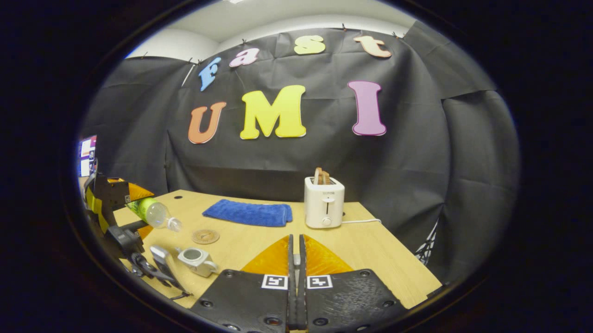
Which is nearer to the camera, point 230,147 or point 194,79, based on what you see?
point 230,147

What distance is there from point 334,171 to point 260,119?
464mm

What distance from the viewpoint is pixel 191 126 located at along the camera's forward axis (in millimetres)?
802

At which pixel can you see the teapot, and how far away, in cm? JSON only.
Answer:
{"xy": [196, 260], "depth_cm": 17.1}

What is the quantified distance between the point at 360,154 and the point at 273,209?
0.452 meters

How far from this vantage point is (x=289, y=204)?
0.687 meters

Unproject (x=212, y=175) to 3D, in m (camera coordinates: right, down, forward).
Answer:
(-0.494, 0.042, 0.770)

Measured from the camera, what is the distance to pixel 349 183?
25.66 inches

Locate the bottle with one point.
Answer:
(155, 212)

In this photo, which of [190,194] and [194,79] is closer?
[190,194]

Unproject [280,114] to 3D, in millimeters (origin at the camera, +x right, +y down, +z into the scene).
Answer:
(-80, -305, 676)

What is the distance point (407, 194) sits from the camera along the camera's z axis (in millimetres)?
542

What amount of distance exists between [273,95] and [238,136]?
31.0cm

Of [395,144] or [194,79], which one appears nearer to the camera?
[395,144]

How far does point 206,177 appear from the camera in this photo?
30.77 inches

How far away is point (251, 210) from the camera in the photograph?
1.879 feet

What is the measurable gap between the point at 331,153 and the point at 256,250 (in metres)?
0.513

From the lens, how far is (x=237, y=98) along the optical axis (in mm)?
731

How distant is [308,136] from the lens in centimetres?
65.1
